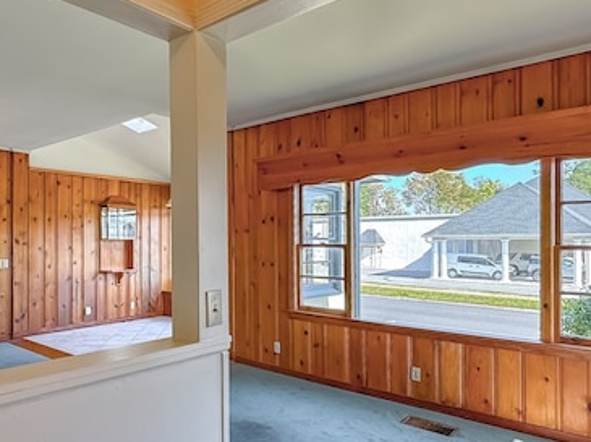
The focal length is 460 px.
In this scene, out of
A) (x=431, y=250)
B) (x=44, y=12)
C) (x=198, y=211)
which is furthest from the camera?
(x=431, y=250)

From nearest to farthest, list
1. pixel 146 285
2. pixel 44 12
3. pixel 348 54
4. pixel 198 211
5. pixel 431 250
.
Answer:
pixel 198 211 < pixel 44 12 < pixel 348 54 < pixel 431 250 < pixel 146 285

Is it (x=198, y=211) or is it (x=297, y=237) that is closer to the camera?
(x=198, y=211)

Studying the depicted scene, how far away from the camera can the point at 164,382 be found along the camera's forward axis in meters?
1.40

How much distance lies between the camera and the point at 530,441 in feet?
11.0

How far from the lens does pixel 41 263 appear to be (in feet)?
19.8

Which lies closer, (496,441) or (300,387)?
(496,441)

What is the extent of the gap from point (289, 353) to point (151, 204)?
4360mm

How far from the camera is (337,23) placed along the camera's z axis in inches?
108

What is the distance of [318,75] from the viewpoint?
11.8ft

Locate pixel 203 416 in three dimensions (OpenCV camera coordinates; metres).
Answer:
(-0.32, 0.67, 1.54)

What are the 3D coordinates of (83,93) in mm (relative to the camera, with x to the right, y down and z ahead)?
(-1761, -1063, 3596)

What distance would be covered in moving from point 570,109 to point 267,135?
253cm

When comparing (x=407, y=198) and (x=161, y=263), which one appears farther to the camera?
(x=161, y=263)

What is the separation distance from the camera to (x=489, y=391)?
11.9 ft

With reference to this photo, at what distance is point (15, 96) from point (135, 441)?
341 centimetres

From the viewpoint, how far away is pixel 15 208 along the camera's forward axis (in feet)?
18.5

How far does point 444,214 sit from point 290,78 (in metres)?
1.68

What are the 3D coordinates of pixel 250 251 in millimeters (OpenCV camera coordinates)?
(-515, 330, 4959)

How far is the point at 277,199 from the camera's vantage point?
475 centimetres

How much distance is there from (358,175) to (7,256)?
15.1ft

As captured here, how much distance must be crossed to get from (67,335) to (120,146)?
299 centimetres

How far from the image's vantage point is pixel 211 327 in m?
1.56
